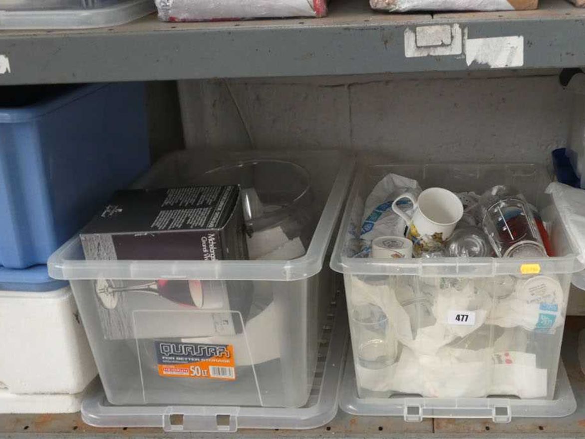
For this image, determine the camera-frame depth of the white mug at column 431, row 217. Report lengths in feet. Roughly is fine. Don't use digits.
five feet
